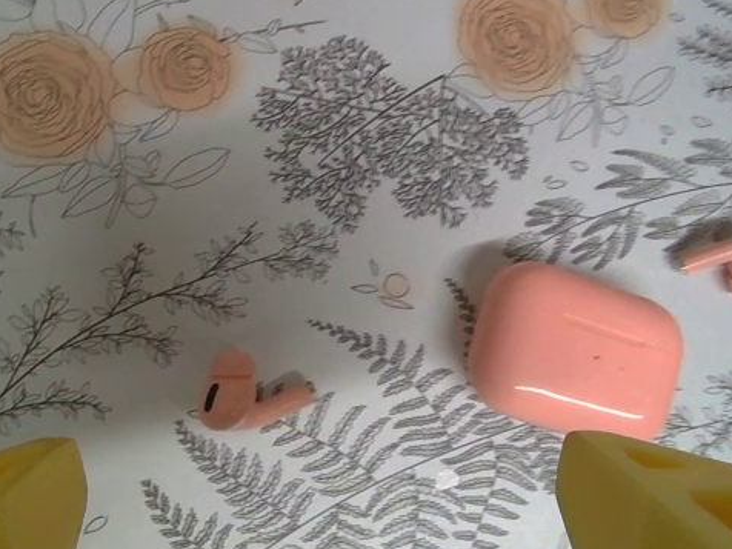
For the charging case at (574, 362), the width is 6 centimeters.
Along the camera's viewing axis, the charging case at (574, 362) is 16 centimeters out.
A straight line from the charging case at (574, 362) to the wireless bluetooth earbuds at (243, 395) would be 9 centimeters long.
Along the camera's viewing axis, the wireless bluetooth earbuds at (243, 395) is 16 centimeters out.
